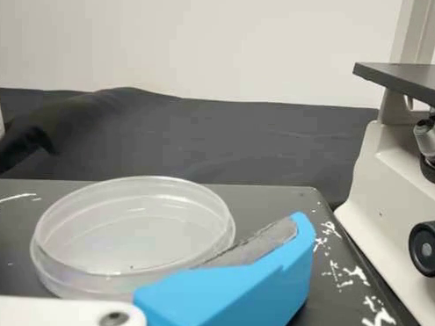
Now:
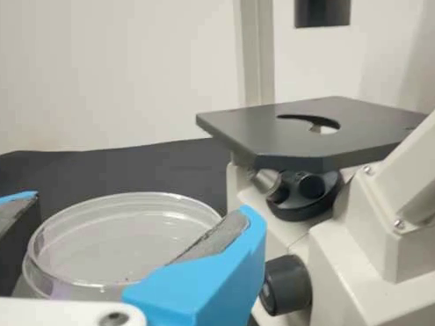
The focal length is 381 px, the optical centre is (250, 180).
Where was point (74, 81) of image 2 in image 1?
[190, 26]
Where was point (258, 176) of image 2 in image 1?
[429, 133]
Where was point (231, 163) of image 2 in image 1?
[376, 122]
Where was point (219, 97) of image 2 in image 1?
[325, 63]
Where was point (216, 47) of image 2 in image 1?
[335, 9]
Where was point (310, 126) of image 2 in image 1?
out of view
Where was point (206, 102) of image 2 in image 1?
[311, 66]
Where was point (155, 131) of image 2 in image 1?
[256, 88]
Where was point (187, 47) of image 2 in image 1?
[305, 5]
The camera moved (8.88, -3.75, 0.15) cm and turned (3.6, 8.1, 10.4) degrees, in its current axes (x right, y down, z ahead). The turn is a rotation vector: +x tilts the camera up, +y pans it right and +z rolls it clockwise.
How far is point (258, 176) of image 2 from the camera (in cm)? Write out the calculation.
Same point in image 1: (429, 133)
Lens distortion: small
Corrected for the turn = (429, 133) rotated by (-3.6, -8.1, -10.4) degrees = (358, 134)
Disparity in x = 358 - 258 = 100 px
Pixels from centre = 358 - 250 = 108 px
Depth = (focal length * move right - pixels from centre * move ahead) / disparity = (381 * 8.88 - 108 * 0.15) / 100 = (3383.28 - 16.2) / 100 = 3367.08 / 100 = 33.7 cm
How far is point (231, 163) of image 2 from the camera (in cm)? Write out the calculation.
Same point in image 1: (376, 122)
Lens distortion: small
Corrected for the turn = (376, 122) rotated by (-3.6, -8.1, -10.4) degrees = (308, 132)
Disparity in x = 308 - 231 = 77 px
Pixels from centre = 308 - 250 = 58 px
Depth = (focal length * move right - pixels from centre * move ahead) / disparity = (381 * 8.88 - 58 * 0.15) / 77 = (3383.28 - 8.7) / 77 = 3374.58 / 77 = 43.8 cm
